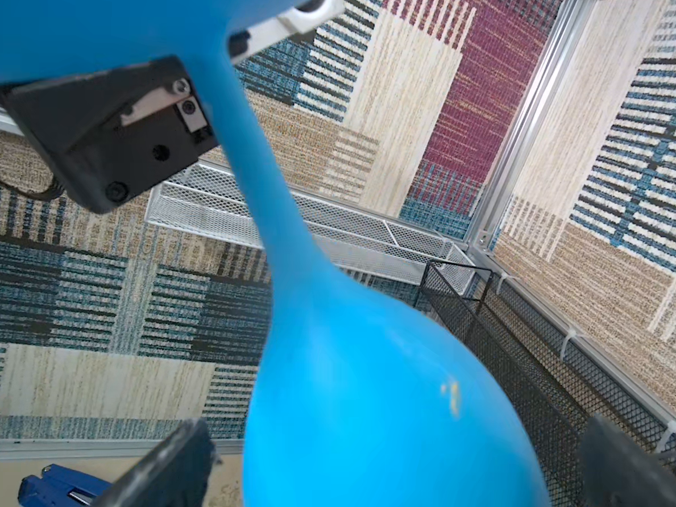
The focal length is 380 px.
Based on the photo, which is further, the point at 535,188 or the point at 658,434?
the point at 535,188

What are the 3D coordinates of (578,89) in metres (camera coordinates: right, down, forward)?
(0.365, -0.233, 0.518)

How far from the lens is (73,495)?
51.8 centimetres

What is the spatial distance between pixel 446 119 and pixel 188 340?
51.1 cm

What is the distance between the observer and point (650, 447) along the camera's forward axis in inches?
13.27

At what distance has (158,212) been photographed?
0.472m

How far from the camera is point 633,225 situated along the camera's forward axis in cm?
41.3

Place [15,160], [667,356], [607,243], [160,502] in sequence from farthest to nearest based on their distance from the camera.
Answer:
1. [15,160]
2. [607,243]
3. [667,356]
4. [160,502]

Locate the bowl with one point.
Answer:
[376,422]

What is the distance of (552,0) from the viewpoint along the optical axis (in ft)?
1.742

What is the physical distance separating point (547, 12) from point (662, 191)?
0.329 metres

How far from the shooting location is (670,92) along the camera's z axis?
1.273 ft

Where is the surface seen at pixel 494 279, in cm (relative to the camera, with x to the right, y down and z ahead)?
(24.7, 3.7, 57.4)

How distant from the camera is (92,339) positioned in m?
0.605

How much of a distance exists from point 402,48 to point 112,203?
18.59 inches

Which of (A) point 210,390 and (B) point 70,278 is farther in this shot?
(A) point 210,390

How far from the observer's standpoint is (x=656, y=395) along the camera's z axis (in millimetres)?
360

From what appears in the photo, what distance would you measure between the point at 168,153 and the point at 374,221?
1.487ft
